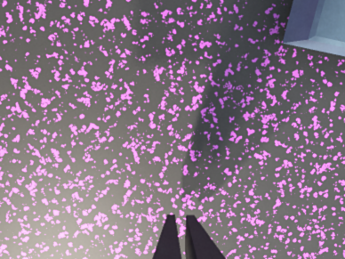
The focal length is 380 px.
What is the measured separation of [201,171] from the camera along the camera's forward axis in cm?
16.0

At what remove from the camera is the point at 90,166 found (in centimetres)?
15.6

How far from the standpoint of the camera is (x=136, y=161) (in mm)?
157

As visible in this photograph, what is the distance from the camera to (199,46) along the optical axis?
0.151 m

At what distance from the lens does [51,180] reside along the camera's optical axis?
156 millimetres

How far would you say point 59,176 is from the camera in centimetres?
15.6

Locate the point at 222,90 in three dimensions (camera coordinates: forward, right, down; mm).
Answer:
(155, 20, -16)

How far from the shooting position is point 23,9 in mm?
144

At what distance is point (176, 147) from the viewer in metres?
0.157

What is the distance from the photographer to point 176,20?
0.488 feet
